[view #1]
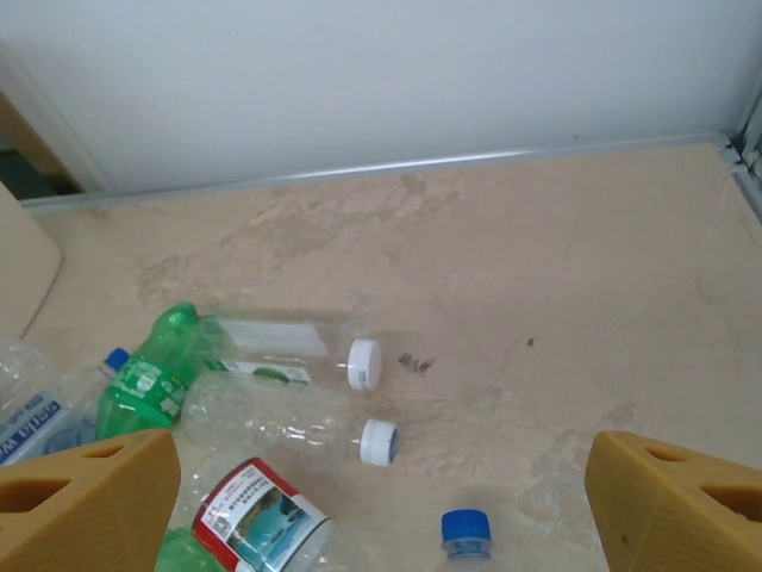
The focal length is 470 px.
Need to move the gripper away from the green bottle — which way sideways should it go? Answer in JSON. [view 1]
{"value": "right"}
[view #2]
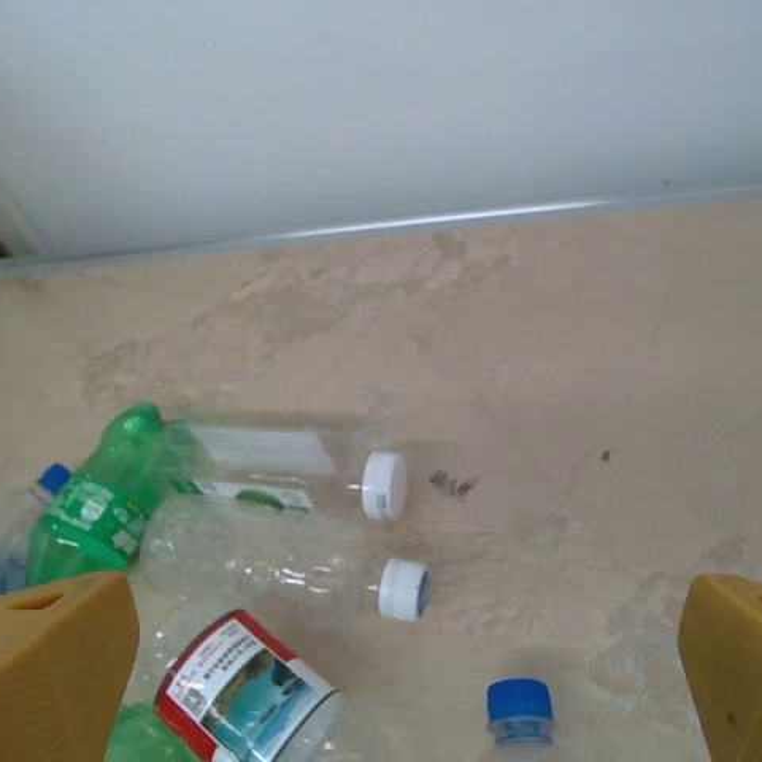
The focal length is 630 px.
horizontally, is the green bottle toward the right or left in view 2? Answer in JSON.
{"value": "left"}
